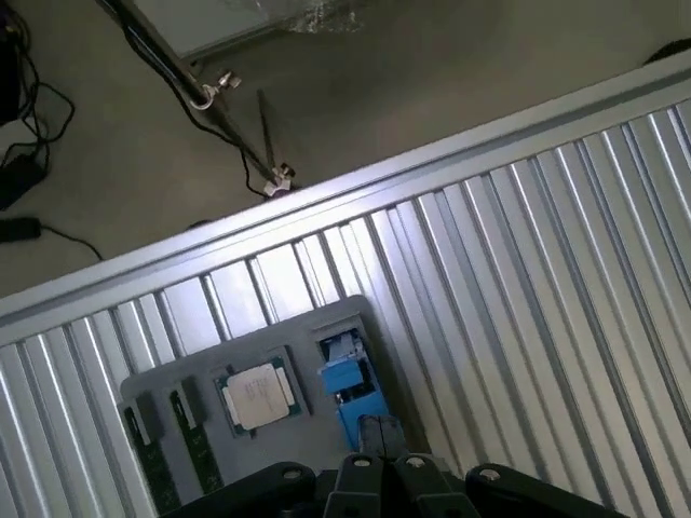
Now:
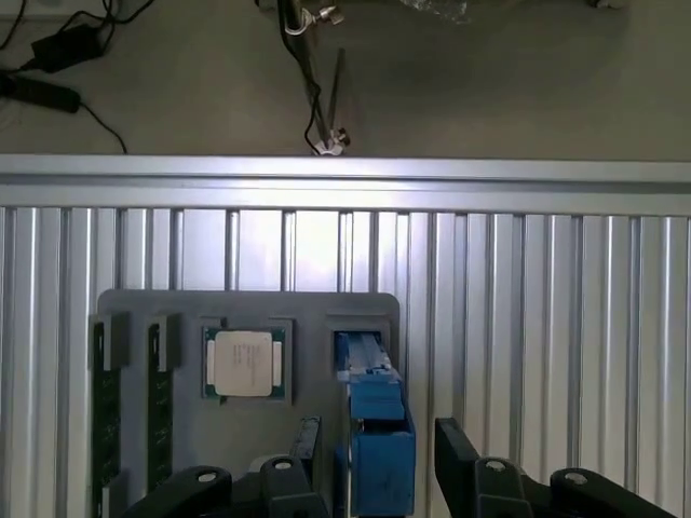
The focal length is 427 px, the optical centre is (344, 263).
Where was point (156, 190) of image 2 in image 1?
[134, 282]
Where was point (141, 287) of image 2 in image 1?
[152, 366]
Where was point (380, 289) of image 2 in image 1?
[348, 293]
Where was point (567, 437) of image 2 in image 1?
[547, 357]
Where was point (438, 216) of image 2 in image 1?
[373, 216]
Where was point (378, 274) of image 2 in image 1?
[342, 282]
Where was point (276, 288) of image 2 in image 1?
[264, 325]
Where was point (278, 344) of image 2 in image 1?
[280, 370]
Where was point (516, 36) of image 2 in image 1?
[409, 22]
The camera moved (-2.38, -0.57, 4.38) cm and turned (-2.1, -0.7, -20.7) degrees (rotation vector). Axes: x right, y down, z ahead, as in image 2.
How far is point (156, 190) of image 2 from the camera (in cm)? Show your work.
Match in image 1: (134, 282)
Lens distortion: small
With the camera's turn undone = (134, 282) rotated by (2.1, 0.7, 20.7) degrees = (149, 192)
Parallax in x = 149 - 156 = -7 px, too small to triangulate
Estimated depth ≈ 29.6 cm
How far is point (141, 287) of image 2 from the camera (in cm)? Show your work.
Match in image 1: (152, 366)
Lens distortion: small
With the camera's turn undone = (152, 366) rotated by (2.1, 0.7, 20.7) degrees = (138, 277)
Parallax in y = 277 - 287 = -10 px
Pixels from centre = 277 - 263 = 14 px
Depth = (focal length × move down - pixels from centre × move ahead) / parallax = (427 × (-0.57) - 14 × 4.38) / (-10) = (-243.39 - 61.32) / (-10) = -304.71 / (-10) = 30.5 cm
